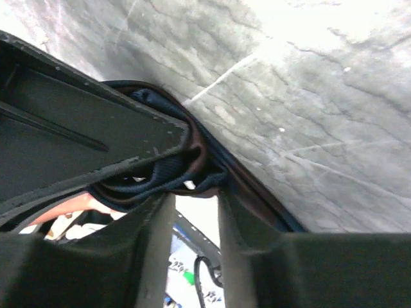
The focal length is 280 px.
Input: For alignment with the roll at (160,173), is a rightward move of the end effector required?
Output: no
